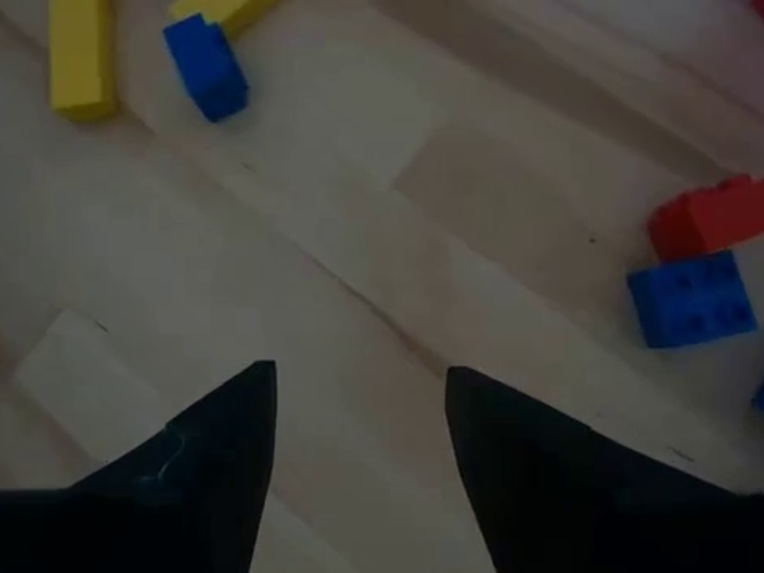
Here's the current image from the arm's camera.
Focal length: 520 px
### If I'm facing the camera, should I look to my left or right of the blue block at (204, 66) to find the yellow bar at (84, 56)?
Right

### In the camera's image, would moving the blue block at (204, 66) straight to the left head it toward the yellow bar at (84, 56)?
Yes

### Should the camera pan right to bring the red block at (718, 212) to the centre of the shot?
Yes

